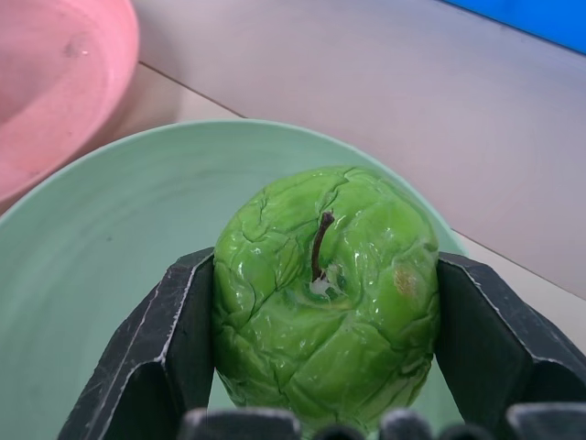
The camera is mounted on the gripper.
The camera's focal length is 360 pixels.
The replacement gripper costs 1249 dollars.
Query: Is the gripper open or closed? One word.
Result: Closed
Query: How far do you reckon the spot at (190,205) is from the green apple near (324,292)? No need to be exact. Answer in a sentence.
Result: It comes to 0.10 meters.
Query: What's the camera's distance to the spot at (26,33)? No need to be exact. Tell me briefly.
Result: Depth: 0.21 meters.
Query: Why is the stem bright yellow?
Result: The stem is dark brown, not bright yellow.
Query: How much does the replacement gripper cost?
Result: It costs 1249 dollars.
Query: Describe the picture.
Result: A wrinkled green apple sits between two black gripper fingers above a pale green plate, with part of a pink dish at the upper left.
